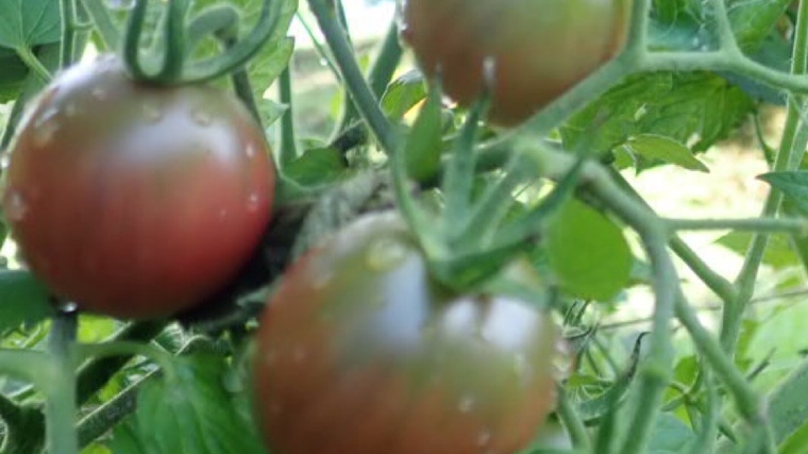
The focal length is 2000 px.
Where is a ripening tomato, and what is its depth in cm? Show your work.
Location: (398, 374)
Endpoints: (257, 347), (551, 401)
Size in the image = sqrt((551 - 257)^2 + (401 - 347)^2) = 299 px
Real size ≈ 4.1 cm
Distance from the camera = focal length * real size / size in the image = 2000 * 4.1 / 299 = 27.4 cm
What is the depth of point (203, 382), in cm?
30.7
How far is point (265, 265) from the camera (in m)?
0.30
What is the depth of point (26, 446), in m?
0.34
